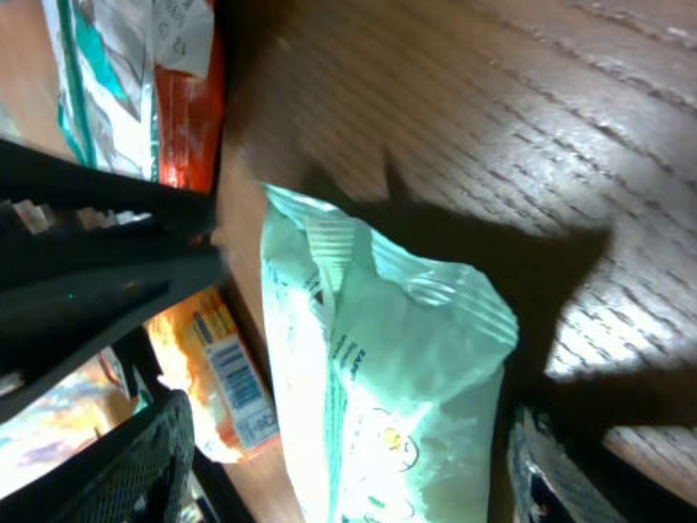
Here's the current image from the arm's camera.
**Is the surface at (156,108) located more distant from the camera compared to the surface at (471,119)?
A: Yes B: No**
A

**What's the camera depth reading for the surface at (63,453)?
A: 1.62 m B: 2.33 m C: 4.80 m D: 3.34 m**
A

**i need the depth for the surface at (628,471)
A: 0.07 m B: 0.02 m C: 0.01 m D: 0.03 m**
A

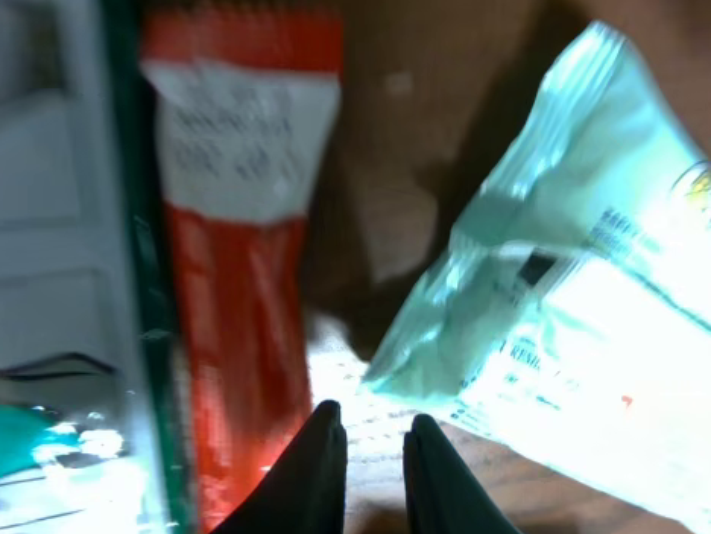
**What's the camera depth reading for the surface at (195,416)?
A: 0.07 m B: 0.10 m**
B

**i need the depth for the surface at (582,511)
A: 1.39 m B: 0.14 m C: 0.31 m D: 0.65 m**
B

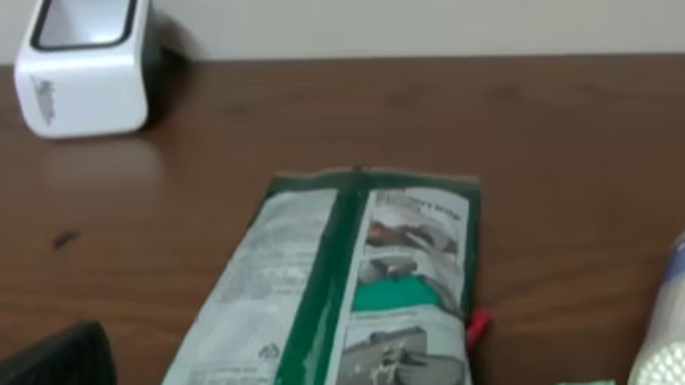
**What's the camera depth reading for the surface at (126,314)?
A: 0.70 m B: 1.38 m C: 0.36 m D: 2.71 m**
C

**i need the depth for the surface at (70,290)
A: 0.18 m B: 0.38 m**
B

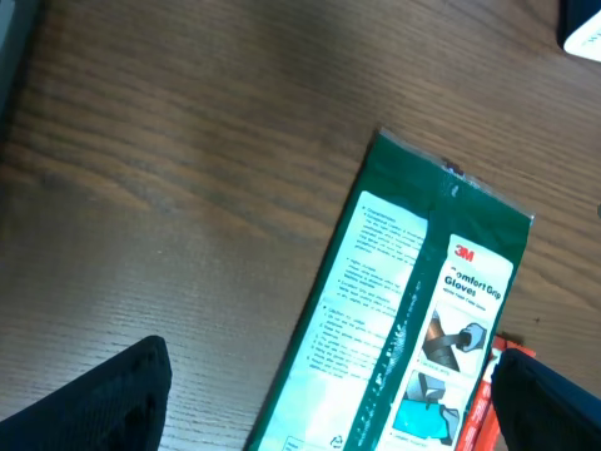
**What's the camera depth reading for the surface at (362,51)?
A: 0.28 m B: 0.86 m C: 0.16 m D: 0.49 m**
A

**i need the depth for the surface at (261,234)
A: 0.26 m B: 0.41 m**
A

